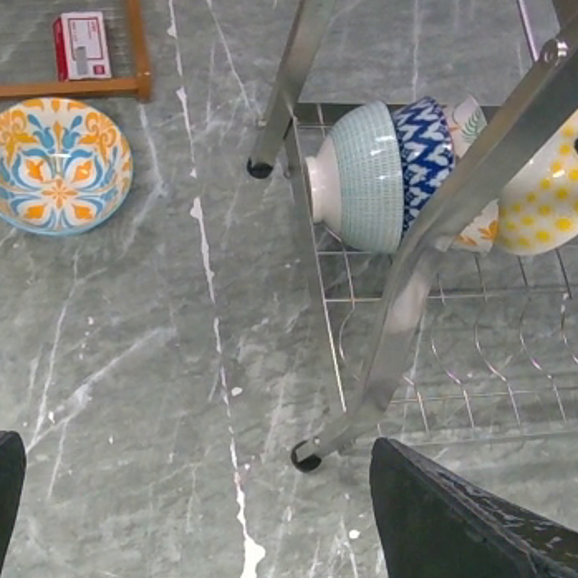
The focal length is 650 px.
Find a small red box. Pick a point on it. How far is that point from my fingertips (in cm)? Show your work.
Where the fingertips would meet: at (205, 450), depth: about 14.9 cm
Small red box: at (80, 43), depth: about 56.6 cm
Forward = object depth - fingertip depth = 56.6 - 14.9 = 41.7 cm
Right of the fingertips: about -10.7 cm
Down from the fingertips: about -30.4 cm
Straight-line distance = sqrt(forward^2 + right^2 + down^2) = sqrt(41.7^2 + (-10.7)^2 + (-30.4)^2) = 52.7 cm
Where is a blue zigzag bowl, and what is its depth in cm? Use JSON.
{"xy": [431, 153], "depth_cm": 44.4}
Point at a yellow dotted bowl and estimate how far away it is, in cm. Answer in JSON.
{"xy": [550, 191], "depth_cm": 43.6}
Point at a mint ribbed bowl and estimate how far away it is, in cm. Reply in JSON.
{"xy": [355, 173], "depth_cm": 44.7}
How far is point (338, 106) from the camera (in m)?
0.532
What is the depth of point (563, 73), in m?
0.192
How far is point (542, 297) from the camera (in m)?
0.581
